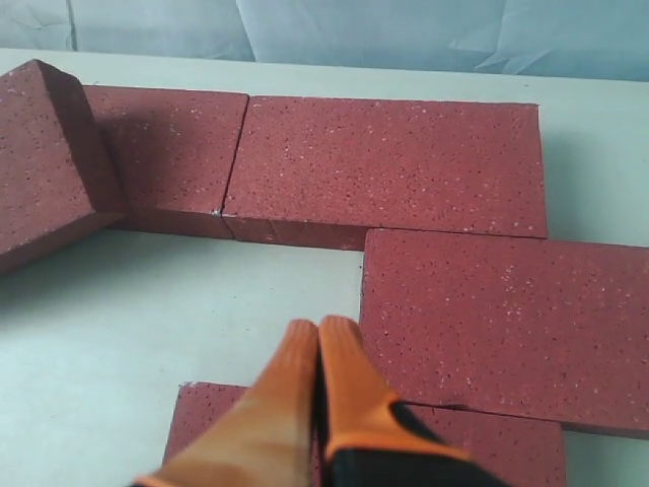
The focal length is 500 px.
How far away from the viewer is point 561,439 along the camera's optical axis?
292 mm

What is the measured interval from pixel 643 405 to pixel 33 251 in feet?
1.367

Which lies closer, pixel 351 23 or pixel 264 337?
pixel 264 337

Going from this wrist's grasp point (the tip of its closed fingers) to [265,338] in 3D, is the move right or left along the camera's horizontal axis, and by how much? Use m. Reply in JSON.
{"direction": "left", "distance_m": 0.044}

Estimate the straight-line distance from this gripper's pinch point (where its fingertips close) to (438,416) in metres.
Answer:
0.214

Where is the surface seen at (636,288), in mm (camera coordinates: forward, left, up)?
(325, -201, -42)

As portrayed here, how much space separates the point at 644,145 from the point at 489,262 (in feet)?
0.653

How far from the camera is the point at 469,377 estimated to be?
0.312 metres

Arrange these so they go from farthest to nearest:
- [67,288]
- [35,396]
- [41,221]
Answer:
[67,288]
[35,396]
[41,221]

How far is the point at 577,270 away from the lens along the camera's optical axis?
13.14 inches

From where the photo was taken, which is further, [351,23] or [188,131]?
[351,23]

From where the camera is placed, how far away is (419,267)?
0.346m

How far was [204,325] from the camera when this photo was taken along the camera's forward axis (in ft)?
1.299

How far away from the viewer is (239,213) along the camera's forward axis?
0.379 m

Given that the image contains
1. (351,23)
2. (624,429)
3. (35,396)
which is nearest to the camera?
(624,429)

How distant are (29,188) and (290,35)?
0.906ft

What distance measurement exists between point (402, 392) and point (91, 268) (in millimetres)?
279

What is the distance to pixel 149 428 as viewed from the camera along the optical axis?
14.41 inches

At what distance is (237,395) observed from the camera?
12.69 inches

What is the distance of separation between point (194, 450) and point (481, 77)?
1.549 ft

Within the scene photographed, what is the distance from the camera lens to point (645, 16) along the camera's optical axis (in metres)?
0.409

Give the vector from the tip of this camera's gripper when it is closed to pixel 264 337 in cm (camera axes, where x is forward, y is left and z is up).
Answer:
(26.7, 4.5, -5.6)

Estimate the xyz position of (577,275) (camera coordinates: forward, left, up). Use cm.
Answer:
(33.2, -16.8, -3.4)

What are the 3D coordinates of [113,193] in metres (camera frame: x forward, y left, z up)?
(0.375, 0.157, 0.022)

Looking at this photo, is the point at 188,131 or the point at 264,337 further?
the point at 188,131

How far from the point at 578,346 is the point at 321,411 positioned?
0.886 ft

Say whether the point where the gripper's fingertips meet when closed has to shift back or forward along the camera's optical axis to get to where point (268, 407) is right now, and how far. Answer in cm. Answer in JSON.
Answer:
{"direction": "back", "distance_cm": 4.2}
